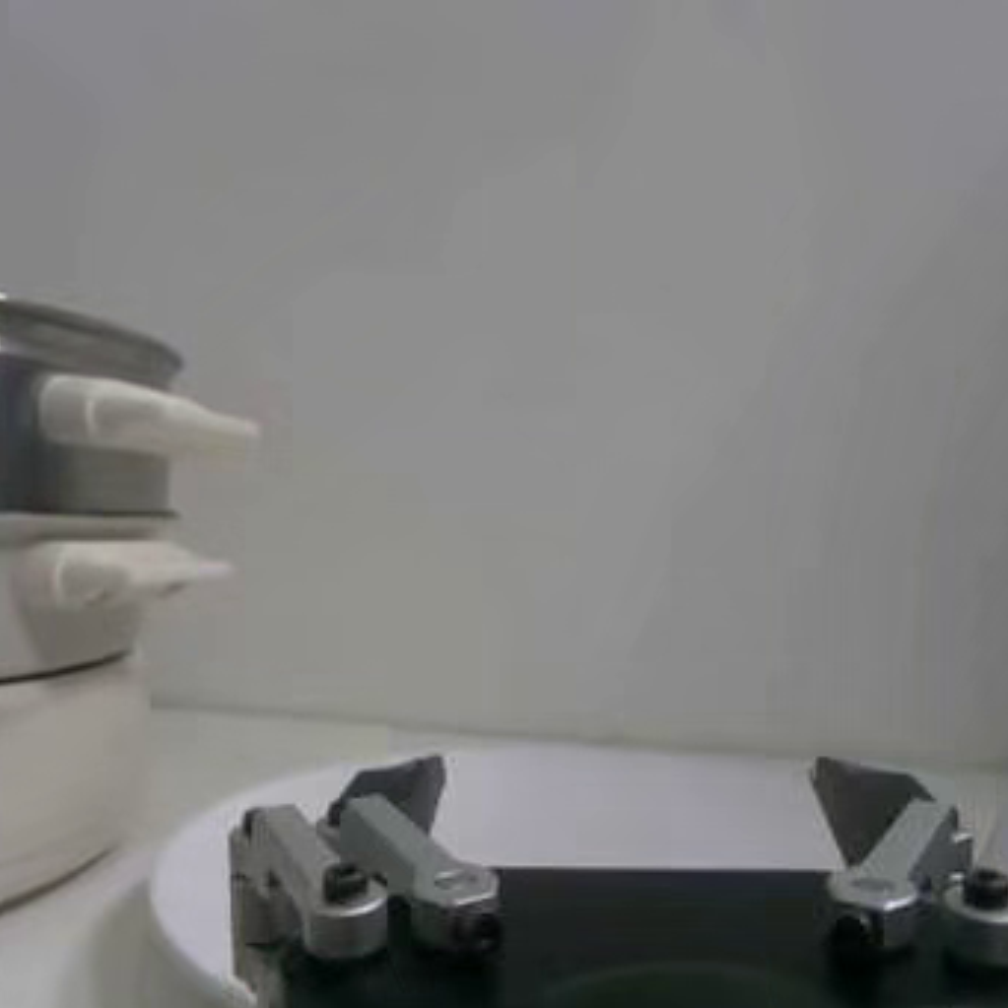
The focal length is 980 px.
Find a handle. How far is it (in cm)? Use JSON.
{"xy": [99, 412], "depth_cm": 34.1}
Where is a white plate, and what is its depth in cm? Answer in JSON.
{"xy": [548, 802], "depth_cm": 50.2}
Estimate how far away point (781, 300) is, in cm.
68.9
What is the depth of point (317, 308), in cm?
69.4
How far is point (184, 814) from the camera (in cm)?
48.4
